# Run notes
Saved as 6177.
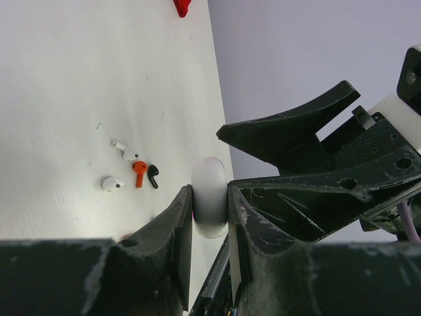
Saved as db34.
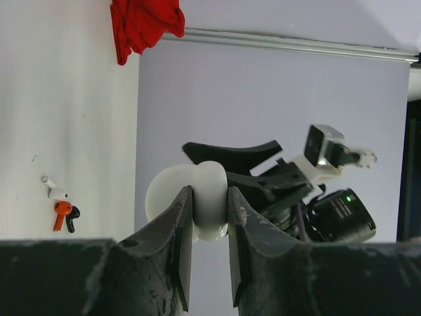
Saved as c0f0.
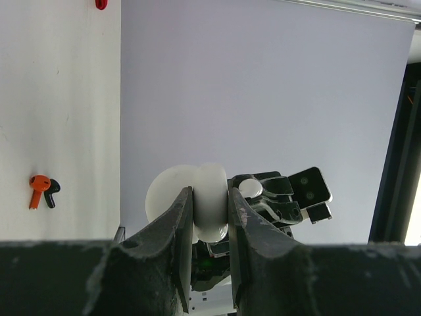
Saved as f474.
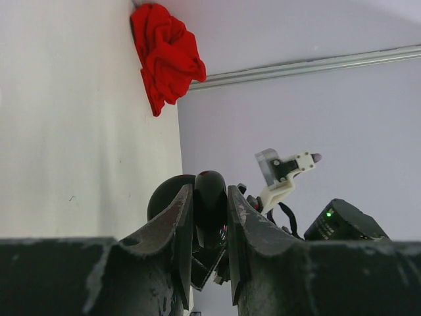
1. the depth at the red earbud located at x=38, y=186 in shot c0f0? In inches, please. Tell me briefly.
9.3 inches.
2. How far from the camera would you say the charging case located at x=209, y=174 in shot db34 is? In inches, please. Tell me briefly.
Roughly 5.6 inches.
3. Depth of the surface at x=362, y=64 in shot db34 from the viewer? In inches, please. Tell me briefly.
Close to 34.0 inches.
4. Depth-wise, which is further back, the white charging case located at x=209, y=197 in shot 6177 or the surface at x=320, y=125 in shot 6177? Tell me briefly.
The more distant is the surface at x=320, y=125 in shot 6177.
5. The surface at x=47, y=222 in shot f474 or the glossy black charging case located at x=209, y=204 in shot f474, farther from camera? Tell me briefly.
The surface at x=47, y=222 in shot f474 is deeper.
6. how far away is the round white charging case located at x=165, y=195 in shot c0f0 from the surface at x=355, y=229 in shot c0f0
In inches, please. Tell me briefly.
My estimate is 39.5 inches.
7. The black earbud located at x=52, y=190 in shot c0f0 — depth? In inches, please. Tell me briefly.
10.4 inches, roughly.
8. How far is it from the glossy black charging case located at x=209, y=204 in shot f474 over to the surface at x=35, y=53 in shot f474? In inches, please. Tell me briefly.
Around 9.2 inches, point to point.
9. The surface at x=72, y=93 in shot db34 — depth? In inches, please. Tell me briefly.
11.8 inches from the camera.
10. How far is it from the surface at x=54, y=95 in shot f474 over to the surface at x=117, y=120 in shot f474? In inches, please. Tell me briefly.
~5.3 inches
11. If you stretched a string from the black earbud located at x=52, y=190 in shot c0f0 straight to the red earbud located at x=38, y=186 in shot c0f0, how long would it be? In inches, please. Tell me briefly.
~1.1 inches
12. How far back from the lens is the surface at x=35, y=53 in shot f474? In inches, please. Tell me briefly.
Estimated at 9.5 inches.
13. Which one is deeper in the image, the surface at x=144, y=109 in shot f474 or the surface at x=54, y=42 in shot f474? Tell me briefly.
The farther one is the surface at x=144, y=109 in shot f474.
